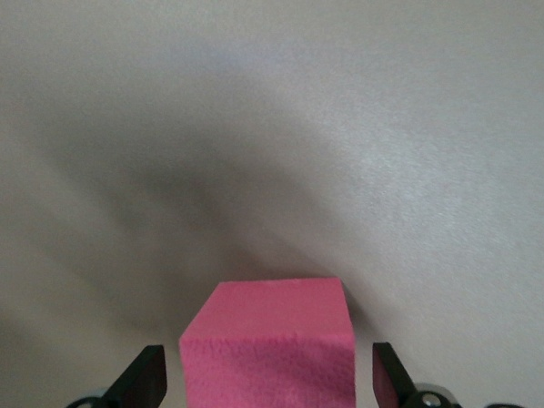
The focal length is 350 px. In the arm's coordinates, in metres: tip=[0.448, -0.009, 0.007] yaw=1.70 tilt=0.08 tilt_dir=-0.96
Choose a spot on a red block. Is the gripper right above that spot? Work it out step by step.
Red block: at (270, 368)
Going straight down, the gripper lands at: (270, 348)
Offset right in the image ≈ 0.007 m
Offset up in the image ≈ 0.019 m (measured in the arm's xy plane; from this camera angle, the point appears below the landing spot)
Image right, in the arm's axes = (cos(yaw), sin(yaw)) = (cos(1.70), sin(1.70)) = (-0.129, 0.992)
Image up, in the arm's axes = (-sin(yaw), cos(yaw)) = (-0.992, -0.129)
Move = offset right · image right + offset up · image up = 0.007 · (-0.129, 0.992) + 0.019 · (-0.992, -0.129) = (-0.020, 0.004) m
Target = tip + move = (0.448, -0.009) + (-0.020, 0.004) = (0.428, -0.005) m
Distance to move = √((-0.020)² + 0.004²) = 0.02040 m
Lined up (within 0.02 m)? 0.02040 ≥ 0.02, so no
